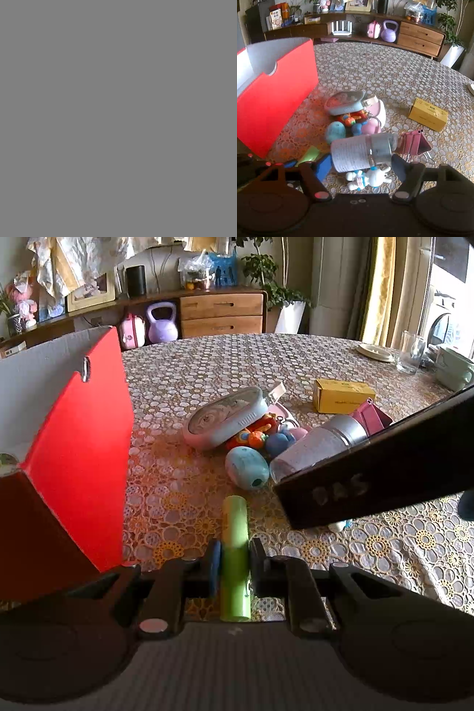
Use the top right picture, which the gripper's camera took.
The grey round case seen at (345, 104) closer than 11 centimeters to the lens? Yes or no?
no
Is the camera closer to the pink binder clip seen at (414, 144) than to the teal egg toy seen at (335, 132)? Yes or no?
yes
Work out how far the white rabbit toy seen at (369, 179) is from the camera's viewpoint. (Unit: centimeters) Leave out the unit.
15.3
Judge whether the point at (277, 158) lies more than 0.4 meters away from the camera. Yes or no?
no
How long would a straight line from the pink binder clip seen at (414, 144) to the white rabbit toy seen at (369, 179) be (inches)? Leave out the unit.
2.8
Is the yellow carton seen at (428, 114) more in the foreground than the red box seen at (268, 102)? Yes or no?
no
